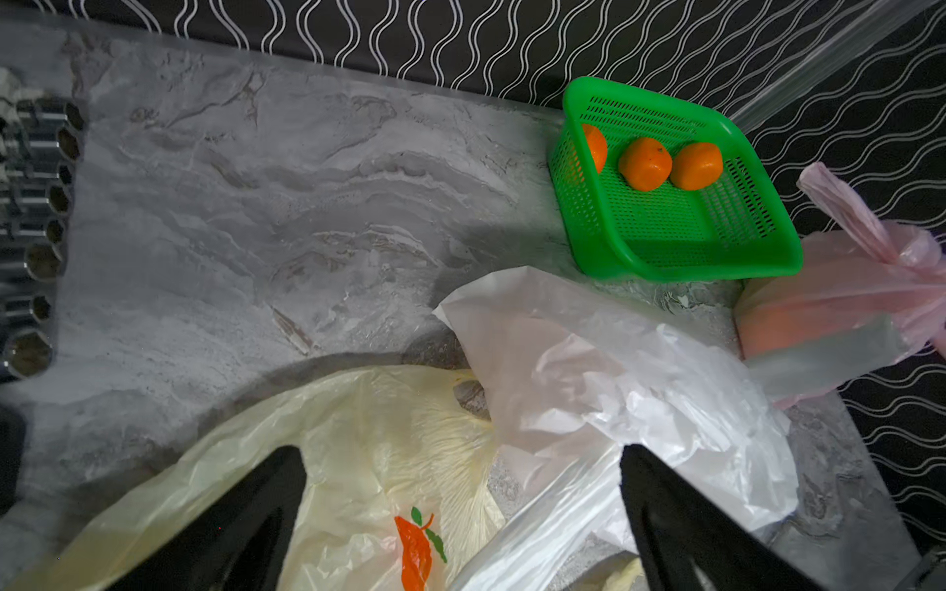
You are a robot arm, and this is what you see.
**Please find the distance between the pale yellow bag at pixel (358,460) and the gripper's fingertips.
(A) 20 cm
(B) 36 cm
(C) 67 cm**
(A)

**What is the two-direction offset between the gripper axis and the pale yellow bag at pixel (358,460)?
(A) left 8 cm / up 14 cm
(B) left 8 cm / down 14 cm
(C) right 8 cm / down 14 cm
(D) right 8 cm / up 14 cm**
(B)

